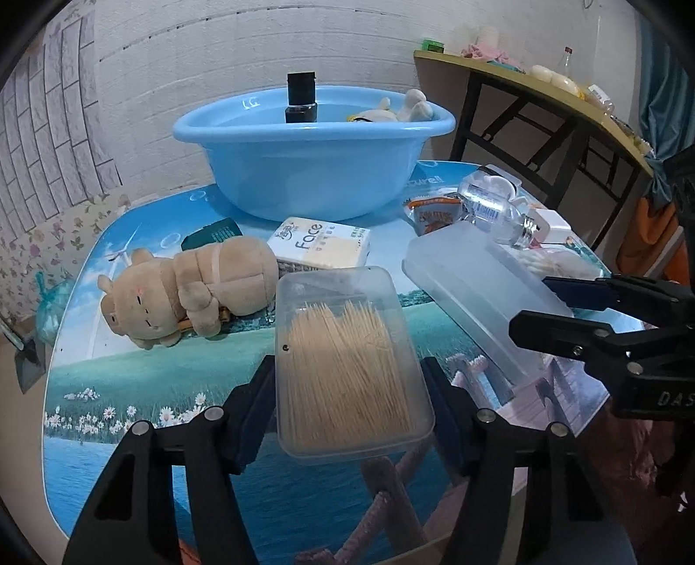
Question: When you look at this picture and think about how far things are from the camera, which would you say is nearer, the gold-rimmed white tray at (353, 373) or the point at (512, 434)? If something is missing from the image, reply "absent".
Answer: absent

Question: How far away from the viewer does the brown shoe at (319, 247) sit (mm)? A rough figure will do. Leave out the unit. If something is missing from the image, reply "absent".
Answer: absent

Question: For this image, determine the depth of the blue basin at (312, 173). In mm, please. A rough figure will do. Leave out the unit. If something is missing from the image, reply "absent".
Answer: 163

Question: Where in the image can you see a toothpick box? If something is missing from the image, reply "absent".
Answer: (347, 366)

